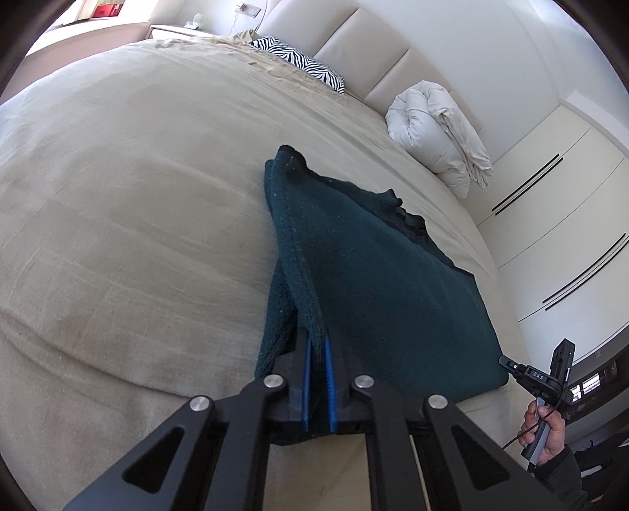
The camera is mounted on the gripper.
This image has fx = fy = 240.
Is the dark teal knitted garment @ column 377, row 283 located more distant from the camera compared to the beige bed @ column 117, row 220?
yes
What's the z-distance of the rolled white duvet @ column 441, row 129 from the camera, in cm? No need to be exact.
The depth is 92 cm.
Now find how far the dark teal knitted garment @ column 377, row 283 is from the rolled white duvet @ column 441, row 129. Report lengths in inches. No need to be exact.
Approximately 46 in.
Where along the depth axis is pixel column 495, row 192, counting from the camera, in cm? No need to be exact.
Close to 170 cm.
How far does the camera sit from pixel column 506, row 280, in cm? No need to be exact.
Estimated at 147 cm.
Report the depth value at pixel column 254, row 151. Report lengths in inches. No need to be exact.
About 9 in.
